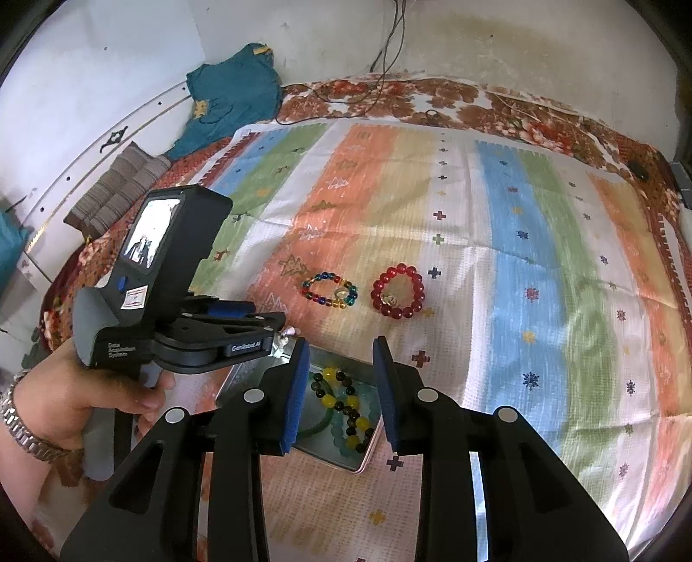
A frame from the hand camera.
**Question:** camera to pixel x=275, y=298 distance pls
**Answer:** Approximately 33.9 cm.

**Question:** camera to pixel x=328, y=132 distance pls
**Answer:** Approximately 60.3 cm.

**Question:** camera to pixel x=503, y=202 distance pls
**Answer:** Approximately 38.9 cm.

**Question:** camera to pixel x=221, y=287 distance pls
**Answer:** Approximately 35.9 cm.

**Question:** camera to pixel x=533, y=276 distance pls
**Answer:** Approximately 29.9 cm.

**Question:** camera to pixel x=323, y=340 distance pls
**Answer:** Approximately 30.1 cm.

